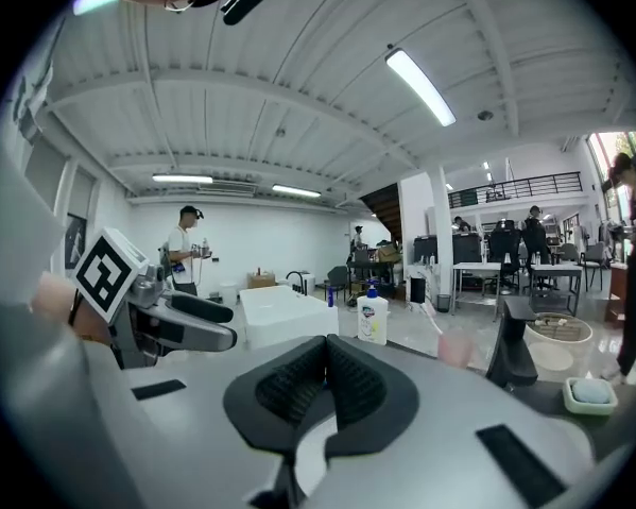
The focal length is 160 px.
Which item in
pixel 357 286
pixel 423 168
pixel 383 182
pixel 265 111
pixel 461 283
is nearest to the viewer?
pixel 265 111

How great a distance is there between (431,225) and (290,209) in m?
4.278

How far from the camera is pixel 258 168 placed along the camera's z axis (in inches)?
117.00

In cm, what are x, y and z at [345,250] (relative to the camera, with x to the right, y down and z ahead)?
(104.4, -16.0, 600.9)

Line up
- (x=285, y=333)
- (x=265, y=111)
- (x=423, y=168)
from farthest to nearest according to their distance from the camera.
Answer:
(x=423, y=168), (x=265, y=111), (x=285, y=333)

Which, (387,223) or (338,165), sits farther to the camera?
(387,223)

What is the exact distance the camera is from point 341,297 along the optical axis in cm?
403.2

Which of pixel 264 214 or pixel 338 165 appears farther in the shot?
pixel 264 214

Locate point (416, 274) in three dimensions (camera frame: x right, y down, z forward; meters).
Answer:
(1.736, 0.356, 2.534)

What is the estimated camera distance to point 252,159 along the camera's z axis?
287.1 cm

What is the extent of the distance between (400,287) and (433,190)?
218.8 centimetres

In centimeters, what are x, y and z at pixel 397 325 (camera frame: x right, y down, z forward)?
(121.0, 109.4, 217.5)

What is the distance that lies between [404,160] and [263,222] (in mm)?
3930

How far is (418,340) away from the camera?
1.673 meters

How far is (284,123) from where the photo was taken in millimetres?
2008

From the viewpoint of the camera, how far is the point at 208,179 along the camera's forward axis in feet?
9.100

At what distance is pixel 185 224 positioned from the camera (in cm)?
177.4

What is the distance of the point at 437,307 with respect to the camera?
2.411 metres

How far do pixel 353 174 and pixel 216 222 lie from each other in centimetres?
383.7

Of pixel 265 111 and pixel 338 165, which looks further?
pixel 338 165

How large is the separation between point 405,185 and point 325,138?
2.315 meters

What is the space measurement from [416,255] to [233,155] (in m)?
4.307

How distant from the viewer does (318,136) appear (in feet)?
7.682
